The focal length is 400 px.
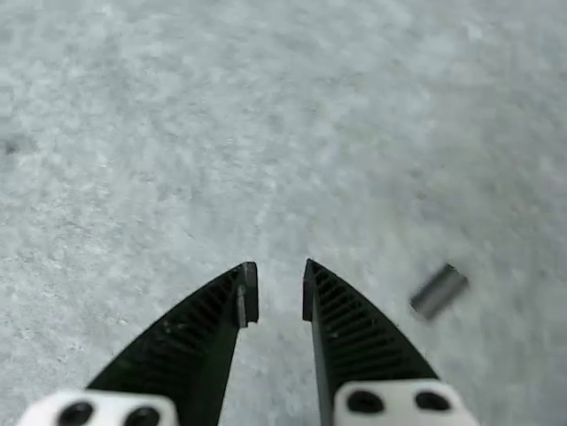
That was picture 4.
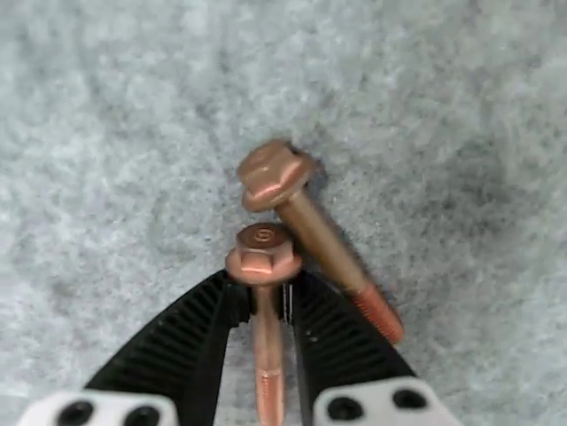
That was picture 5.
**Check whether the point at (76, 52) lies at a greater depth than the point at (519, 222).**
Nope.

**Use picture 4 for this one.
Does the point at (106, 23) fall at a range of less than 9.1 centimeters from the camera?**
Nope.

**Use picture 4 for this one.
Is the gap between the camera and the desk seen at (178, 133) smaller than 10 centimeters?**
Nope.

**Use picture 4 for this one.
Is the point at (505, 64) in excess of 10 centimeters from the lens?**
Yep.

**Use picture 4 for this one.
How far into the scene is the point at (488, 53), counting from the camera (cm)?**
21.9 centimeters.

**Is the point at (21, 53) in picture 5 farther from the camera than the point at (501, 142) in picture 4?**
Nope.

